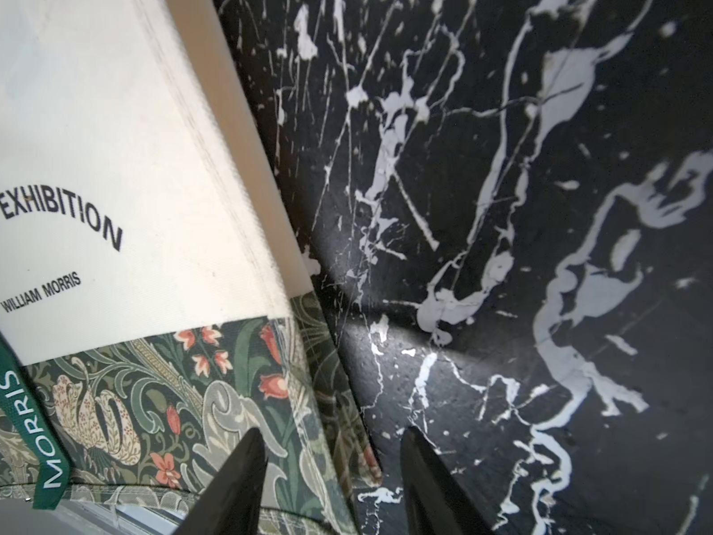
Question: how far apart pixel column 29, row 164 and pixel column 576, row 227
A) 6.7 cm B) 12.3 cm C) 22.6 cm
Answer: C) 22.6 cm

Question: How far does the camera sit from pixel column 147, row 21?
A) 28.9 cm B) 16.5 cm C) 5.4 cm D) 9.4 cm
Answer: D) 9.4 cm

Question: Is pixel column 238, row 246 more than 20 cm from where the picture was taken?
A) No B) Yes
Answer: A) No

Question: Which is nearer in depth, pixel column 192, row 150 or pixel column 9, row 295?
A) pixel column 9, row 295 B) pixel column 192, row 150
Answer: B) pixel column 192, row 150

